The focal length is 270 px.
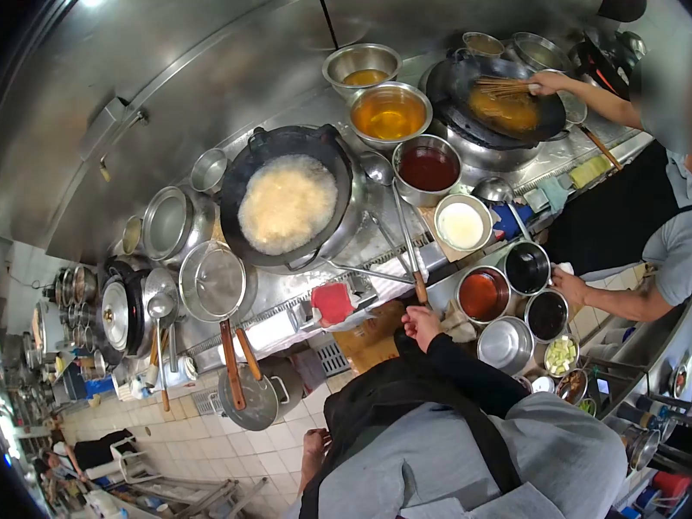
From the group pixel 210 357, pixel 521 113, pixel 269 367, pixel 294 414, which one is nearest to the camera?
pixel 521 113

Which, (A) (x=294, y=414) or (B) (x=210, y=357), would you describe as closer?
(B) (x=210, y=357)

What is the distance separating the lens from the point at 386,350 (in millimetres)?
1406

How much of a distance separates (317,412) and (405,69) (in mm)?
1958

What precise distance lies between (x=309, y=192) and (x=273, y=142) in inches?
9.76

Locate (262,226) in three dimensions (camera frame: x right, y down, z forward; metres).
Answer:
(-0.267, -0.104, 0.811)

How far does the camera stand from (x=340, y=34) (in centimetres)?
76.4

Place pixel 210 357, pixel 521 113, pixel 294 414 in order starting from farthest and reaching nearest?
pixel 294 414, pixel 210 357, pixel 521 113

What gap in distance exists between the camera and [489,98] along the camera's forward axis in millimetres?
754

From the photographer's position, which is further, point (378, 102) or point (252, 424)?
point (252, 424)

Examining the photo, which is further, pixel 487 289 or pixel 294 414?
pixel 294 414

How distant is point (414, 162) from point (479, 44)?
2.657ft

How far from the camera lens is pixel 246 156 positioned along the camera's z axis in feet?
2.757

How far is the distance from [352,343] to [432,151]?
113.7 cm

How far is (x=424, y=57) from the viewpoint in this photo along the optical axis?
1032 mm

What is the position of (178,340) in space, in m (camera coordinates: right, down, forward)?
(-0.726, 0.345, 0.945)

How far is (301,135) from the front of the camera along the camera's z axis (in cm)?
80.4

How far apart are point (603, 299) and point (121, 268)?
1.955 meters

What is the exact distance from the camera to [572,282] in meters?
0.580

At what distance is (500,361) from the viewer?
0.640m

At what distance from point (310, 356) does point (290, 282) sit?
785 millimetres

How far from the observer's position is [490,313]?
0.755 metres

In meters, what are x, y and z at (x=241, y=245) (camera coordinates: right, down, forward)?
(-0.318, -0.043, 0.769)
